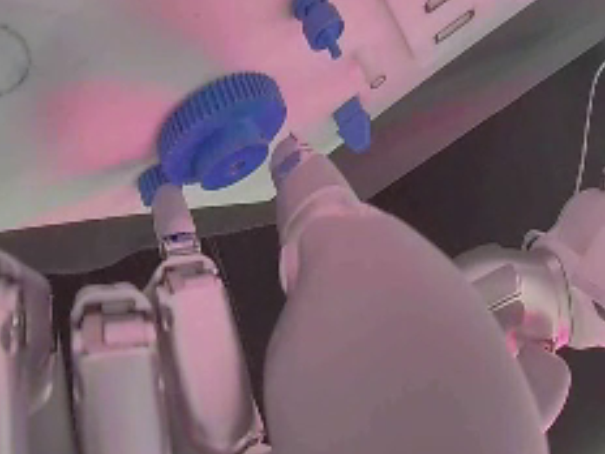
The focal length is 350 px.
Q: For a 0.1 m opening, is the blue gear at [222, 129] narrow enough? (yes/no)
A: yes
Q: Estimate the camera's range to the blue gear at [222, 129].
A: approx. 14.1 cm
